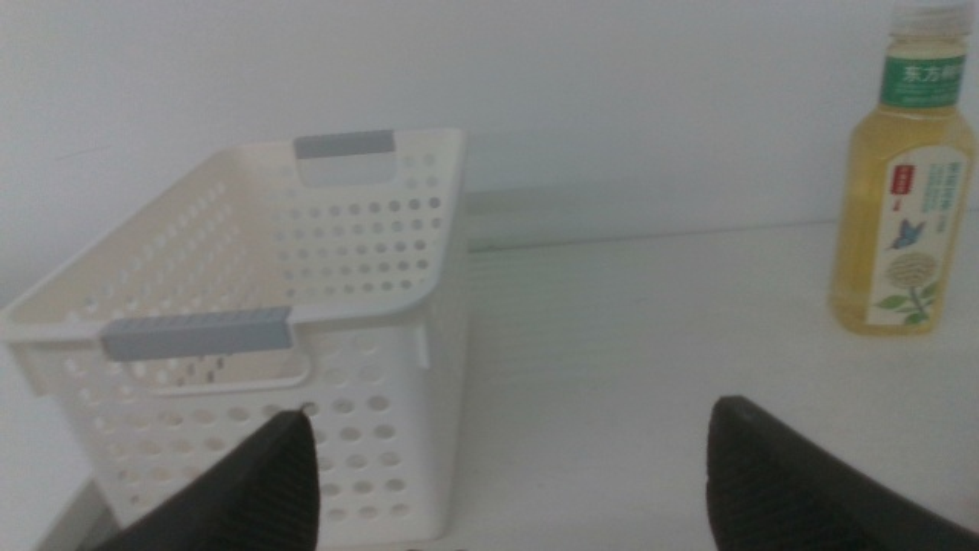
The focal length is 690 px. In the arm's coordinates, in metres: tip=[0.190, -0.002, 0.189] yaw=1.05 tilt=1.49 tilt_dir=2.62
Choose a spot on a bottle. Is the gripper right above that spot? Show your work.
Bottle: pixel (912, 143)
Where the gripper would land: below the picture
Gap right in the picture: about 0.238 m
Gap up in the picture: about 0.297 m
Picture right, in the arm's axes = (cos(yaw), sin(yaw)) = (cos(1.05), sin(1.05)) = (0.498, 0.867)
Picture up, in the arm's axes = (-sin(yaw), cos(yaw)) = (-0.867, 0.498)
Move = gap right * picture right + gap up * picture up = 0.238 * (0.498, 0.867) + 0.297 * (-0.867, 0.498) = (-0.139, 0.354) m
Goal = tip + move = (0.190, -0.002) + (-0.139, 0.354) = (0.051, 0.352) m
Distance to move = sqrt((-0.139)^2 + 0.354^2) = 0.380 m
Lined up (within 0.02 m)? 0.380 >= 0.02, so no
